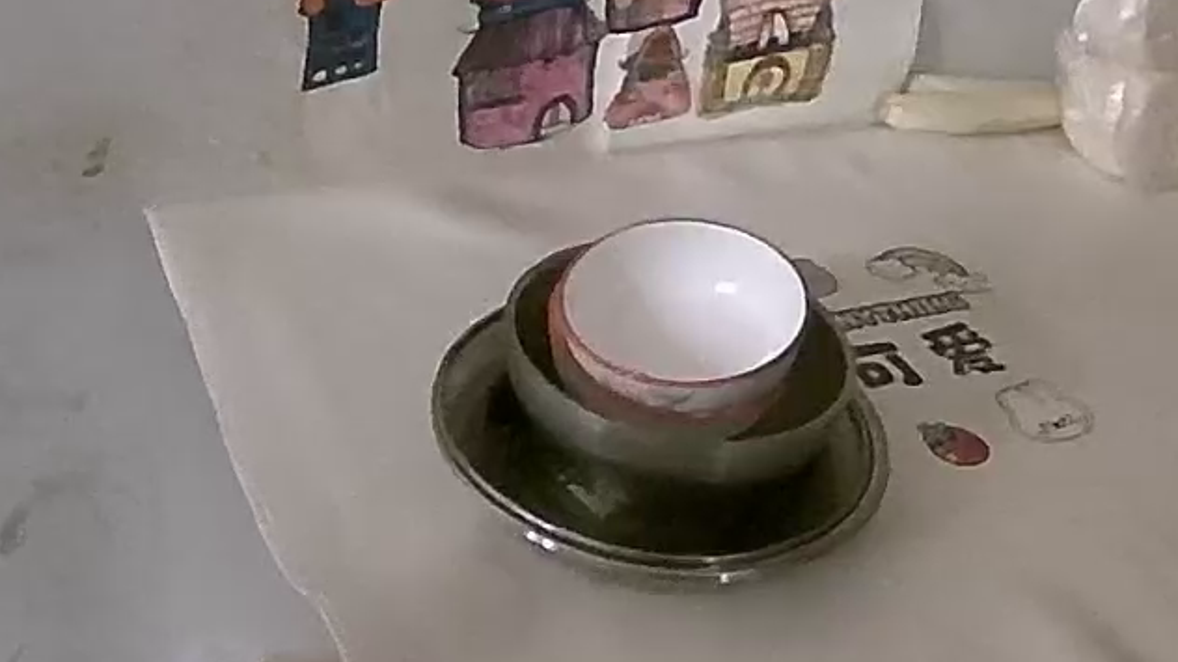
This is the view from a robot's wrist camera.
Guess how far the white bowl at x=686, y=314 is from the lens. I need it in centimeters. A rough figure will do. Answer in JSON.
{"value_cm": 51}
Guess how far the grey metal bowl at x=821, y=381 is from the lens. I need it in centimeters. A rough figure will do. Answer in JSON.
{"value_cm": 50}
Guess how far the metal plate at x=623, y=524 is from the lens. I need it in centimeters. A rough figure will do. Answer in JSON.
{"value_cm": 48}
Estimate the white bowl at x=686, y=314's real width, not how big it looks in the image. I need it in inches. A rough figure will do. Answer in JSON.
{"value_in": 4}
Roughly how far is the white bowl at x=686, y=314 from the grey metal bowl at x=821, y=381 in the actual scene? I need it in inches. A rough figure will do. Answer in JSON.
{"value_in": 2}
